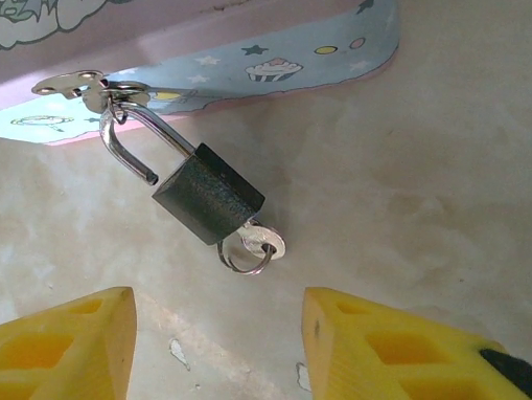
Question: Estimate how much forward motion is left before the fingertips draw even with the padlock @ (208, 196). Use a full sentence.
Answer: The forward distance from the fingertips along the gripper's axis to the padlock @ (208, 196) is 1.6 in.

